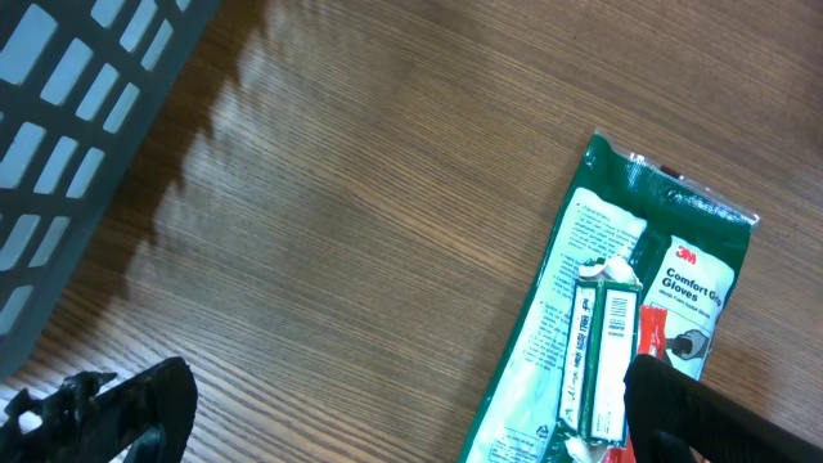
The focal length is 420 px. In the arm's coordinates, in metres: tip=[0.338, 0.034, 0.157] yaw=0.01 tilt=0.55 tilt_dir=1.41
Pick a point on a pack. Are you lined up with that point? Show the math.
Pack: at (641, 216)
Spot straight below the gripper: (384, 309)
Offset right in the image ≈ 0.169 m
Offset up in the image ≈ 0.061 m
Image right, in the arm's axes = (cos(yaw), sin(yaw)) = (cos(0.01), sin(0.01)) = (1.000, 0.010)
Image up, in the arm's axes = (-sin(yaw), cos(yaw)) = (-0.010, 1.000)
Move = offset right · image right + offset up · image up = 0.169 · (1.000, 0.010) + 0.061 · (-0.010, 1.000) = (0.168, 0.063) m
Goal = tip + move = (0.338, 0.034) + (0.168, 0.063) = (0.506, 0.097) m
Distance to move = √(0.168² + 0.063²) = 0.179 m
Lined up (within 0.02 m)? 0.179 ≥ 0.02, so no
